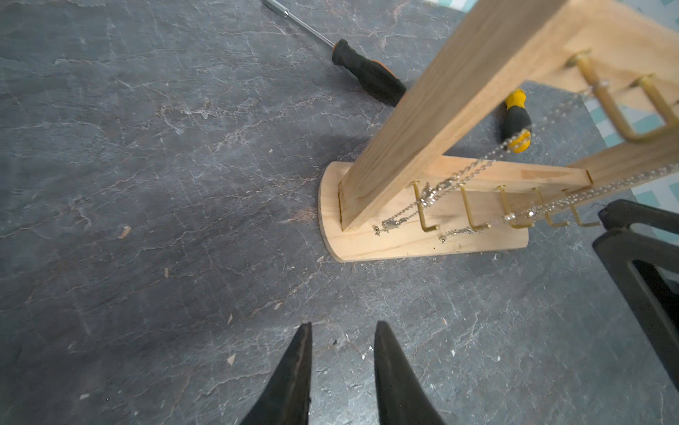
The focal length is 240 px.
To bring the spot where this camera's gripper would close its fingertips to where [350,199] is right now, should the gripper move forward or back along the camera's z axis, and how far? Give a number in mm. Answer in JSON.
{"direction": "forward", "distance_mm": 94}

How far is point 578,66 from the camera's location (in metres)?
0.075

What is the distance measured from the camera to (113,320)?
150mm

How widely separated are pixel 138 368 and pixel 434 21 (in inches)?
20.94

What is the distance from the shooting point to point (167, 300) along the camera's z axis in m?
0.162

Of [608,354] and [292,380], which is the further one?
[608,354]

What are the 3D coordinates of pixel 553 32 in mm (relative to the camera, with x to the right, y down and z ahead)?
(55, -42, 61)

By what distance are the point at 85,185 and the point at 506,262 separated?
1.281 feet

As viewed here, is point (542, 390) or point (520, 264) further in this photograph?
point (520, 264)

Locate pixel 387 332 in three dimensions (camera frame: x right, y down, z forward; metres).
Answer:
(0.017, 0.044, 0.089)

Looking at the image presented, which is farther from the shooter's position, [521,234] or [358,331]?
[521,234]

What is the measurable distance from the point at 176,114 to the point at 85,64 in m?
0.076

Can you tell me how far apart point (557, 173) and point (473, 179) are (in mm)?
94

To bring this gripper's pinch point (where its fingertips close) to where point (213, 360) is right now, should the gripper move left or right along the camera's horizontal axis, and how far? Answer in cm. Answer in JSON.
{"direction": "left", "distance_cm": 8.7}

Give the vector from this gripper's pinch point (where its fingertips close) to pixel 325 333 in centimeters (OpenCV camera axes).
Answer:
(-1.3, 4.3, 9.1)

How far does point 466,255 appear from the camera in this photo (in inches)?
10.12

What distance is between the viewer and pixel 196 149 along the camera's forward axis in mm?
200

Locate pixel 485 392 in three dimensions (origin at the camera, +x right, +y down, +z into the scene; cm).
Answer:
(12.9, 15.7, 21.3)

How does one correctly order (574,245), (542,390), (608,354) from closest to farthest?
(542,390) < (608,354) < (574,245)

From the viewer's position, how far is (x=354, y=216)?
18.4 cm

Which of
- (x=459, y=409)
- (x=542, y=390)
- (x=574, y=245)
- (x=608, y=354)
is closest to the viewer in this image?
(x=459, y=409)

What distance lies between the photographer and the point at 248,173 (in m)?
0.208

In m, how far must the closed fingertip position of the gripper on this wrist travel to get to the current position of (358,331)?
0.111

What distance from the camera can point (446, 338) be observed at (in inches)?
8.58

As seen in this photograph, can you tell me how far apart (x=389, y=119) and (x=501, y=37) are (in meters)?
0.066

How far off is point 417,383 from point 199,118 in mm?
236

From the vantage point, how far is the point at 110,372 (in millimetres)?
142
